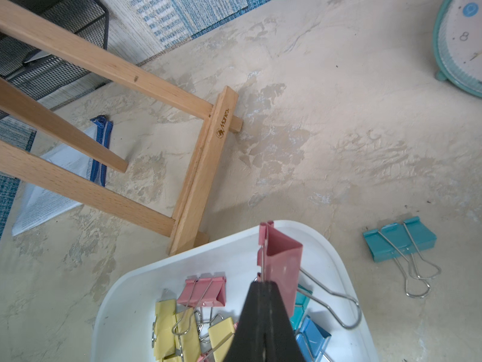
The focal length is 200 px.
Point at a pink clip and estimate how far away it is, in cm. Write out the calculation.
Location: (213, 298)
Endpoints: (182, 292), (225, 291)
Apparent size = √((225 − 182)² + (292 − 291)²) = 43 px
True size ≈ 5.1 cm
Distance from the camera = focal length × true size / apparent size = 200 × 5.1 / 43 = 23.7 cm
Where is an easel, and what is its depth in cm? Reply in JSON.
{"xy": [95, 59], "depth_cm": 18.1}
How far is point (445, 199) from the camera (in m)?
0.191
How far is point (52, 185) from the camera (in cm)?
16.2
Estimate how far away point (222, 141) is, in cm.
24.1
